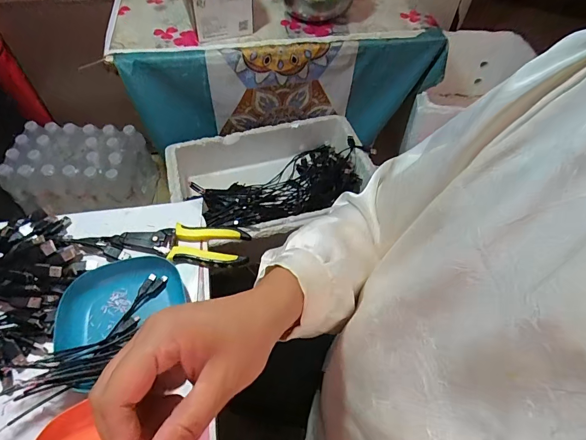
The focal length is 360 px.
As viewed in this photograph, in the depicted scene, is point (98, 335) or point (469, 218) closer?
point (469, 218)

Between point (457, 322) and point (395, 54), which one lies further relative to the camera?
point (395, 54)

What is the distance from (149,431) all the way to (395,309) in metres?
0.182

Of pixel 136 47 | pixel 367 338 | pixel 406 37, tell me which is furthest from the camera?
pixel 406 37

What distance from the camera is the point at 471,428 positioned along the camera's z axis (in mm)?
225

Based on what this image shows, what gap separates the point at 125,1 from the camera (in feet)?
2.544

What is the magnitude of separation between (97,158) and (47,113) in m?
0.256

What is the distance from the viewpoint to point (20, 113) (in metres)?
0.958

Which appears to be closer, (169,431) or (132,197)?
(169,431)

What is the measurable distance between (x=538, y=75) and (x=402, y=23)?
0.702 metres

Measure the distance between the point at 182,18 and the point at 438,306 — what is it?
85.5 cm

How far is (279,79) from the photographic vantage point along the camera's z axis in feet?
2.551

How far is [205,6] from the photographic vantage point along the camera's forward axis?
25.91 inches

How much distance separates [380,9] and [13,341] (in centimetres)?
93.3

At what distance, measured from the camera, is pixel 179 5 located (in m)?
0.817

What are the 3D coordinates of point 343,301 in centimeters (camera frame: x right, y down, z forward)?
(4.3, 7.0, 32.4)

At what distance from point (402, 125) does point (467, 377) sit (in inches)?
36.21

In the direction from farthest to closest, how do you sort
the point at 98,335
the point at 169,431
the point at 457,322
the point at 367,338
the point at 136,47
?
1. the point at 136,47
2. the point at 98,335
3. the point at 367,338
4. the point at 457,322
5. the point at 169,431

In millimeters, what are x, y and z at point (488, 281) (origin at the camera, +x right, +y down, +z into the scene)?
(112, 35, 223)

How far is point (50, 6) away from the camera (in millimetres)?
777

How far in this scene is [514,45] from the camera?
47.10 inches

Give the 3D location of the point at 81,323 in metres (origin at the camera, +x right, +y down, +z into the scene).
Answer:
(-0.238, 0.116, 0.403)

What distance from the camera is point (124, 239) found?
1.562ft
